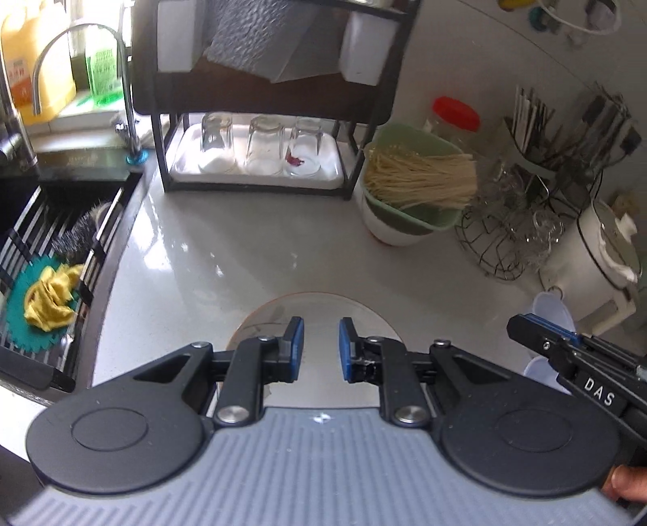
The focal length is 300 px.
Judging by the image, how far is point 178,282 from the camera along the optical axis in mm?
340

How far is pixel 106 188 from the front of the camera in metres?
0.414

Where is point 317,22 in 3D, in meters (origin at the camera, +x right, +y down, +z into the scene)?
(-0.006, -0.261, 0.266)

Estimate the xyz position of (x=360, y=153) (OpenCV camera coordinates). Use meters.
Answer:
(0.052, -0.144, 0.414)

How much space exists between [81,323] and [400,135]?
518mm

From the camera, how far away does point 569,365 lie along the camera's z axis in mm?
124

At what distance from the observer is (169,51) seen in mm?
254

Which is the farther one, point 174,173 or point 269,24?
point 174,173

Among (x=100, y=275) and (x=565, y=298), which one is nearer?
(x=100, y=275)

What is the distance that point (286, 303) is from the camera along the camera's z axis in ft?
1.004

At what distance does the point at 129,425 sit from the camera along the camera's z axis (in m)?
0.048

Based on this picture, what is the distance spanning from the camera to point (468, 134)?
45.5 cm

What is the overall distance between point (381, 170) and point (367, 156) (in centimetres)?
2.5

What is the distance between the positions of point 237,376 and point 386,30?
14.33 inches

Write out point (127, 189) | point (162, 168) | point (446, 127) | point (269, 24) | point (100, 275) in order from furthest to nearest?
point (446, 127) → point (127, 189) → point (162, 168) → point (100, 275) → point (269, 24)

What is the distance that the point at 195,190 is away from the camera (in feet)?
1.406

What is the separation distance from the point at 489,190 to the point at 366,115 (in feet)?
0.804

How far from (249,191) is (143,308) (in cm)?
23.5

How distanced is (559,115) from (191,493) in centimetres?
82.7

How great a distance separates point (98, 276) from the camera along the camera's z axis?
34.4cm

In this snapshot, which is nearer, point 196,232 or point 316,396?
point 316,396

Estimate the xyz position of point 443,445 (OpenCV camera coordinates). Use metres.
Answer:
(0.024, 0.038, 0.048)

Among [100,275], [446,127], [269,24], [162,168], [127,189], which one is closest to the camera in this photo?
[269,24]
